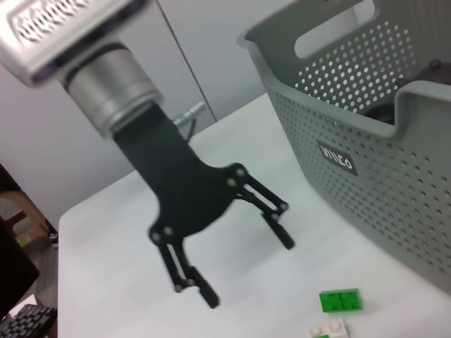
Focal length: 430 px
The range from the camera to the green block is 36.0 cm.
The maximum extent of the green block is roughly 3.4 cm.
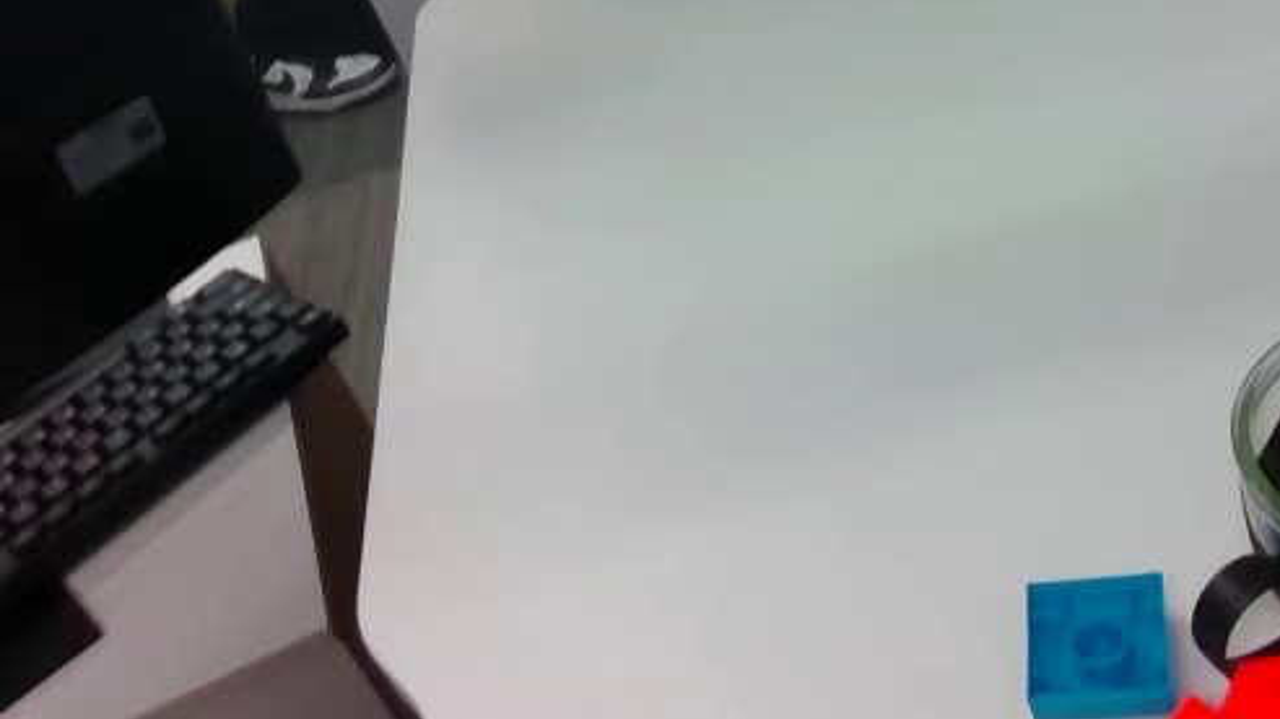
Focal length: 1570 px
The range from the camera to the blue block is 35.5 cm.
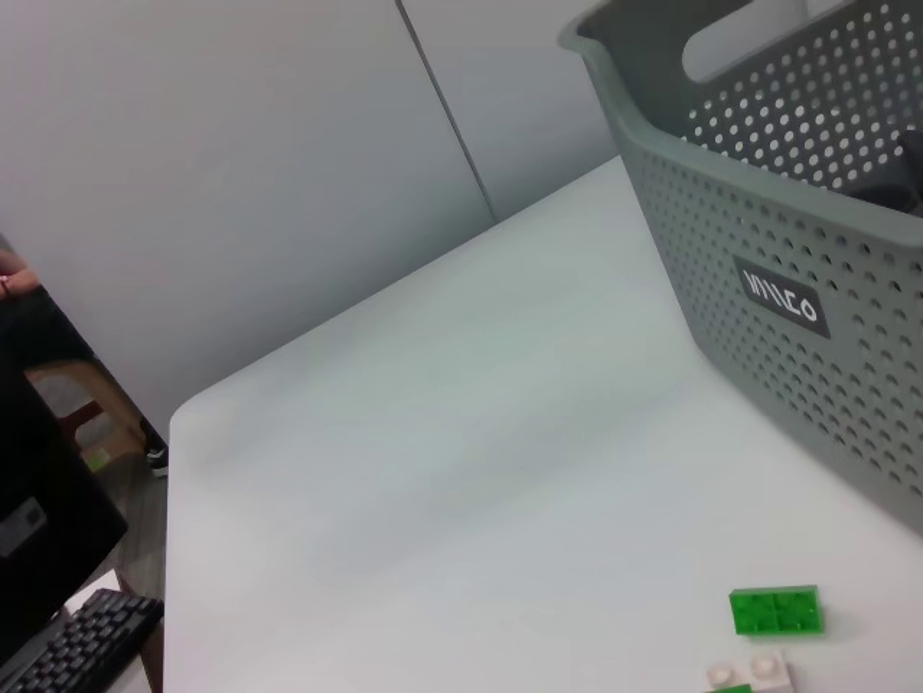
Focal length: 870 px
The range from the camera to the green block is 33.8 cm.
